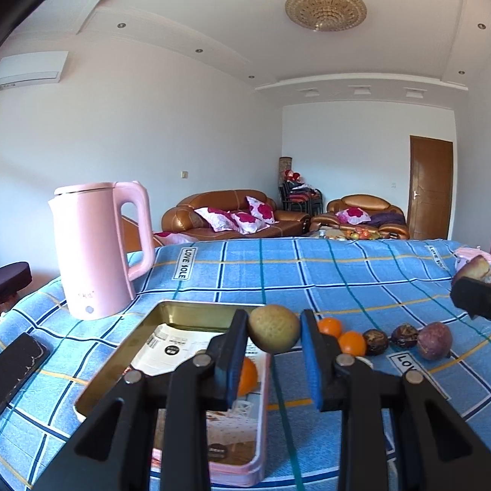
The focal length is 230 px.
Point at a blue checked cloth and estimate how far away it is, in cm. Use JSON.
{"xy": [375, 283], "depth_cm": 42.5}
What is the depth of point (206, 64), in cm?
232.6
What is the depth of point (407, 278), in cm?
44.2
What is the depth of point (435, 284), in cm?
41.3
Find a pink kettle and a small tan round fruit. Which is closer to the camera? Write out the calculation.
Pink kettle: at (96, 275), depth ≈ 28.1 cm
Small tan round fruit: at (275, 329), depth ≈ 10.5 cm
Compare the depths: 10.5 < 28.1
Closer: small tan round fruit
